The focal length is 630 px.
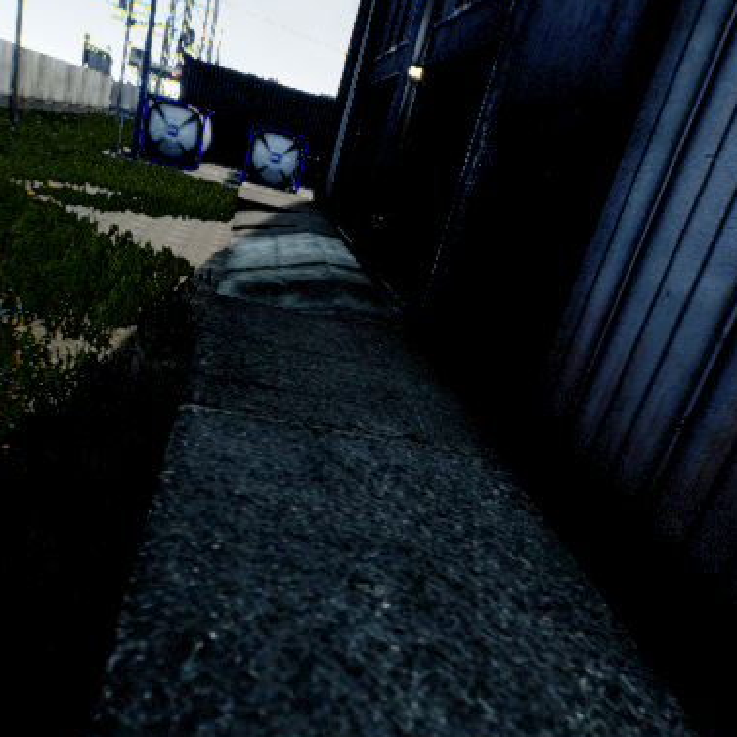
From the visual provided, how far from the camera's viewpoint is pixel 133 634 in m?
2.94

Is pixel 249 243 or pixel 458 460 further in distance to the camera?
pixel 249 243

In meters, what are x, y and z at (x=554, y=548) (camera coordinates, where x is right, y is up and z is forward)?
(1.42, -1.37, 4.72)

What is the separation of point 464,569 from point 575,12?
21.1ft

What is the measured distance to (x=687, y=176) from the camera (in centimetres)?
485

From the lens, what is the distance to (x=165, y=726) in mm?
2535

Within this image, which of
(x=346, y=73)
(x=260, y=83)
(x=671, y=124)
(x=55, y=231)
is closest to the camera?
(x=671, y=124)

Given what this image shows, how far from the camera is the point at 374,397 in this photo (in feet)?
22.1

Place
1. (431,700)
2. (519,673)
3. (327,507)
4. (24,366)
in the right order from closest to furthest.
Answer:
(431,700) → (519,673) → (327,507) → (24,366)

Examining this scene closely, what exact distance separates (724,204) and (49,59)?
1957 inches

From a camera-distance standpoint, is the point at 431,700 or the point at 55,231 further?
the point at 55,231

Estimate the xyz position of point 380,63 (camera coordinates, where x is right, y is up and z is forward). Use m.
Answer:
(0.35, 8.88, 18.50)

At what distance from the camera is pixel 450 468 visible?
18.3 ft

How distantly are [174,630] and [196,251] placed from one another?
1280 cm

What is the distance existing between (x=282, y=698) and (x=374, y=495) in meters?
2.07

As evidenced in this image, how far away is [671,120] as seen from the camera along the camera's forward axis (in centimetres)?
517

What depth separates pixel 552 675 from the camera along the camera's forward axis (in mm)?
3405

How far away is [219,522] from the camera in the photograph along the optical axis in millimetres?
3934

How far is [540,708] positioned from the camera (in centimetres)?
315

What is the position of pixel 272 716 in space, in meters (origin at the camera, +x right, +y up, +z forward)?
(-0.42, -1.53, 2.71)

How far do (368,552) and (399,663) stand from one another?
0.93m

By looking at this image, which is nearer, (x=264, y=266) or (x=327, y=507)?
(x=327, y=507)

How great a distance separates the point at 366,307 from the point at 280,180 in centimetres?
2467
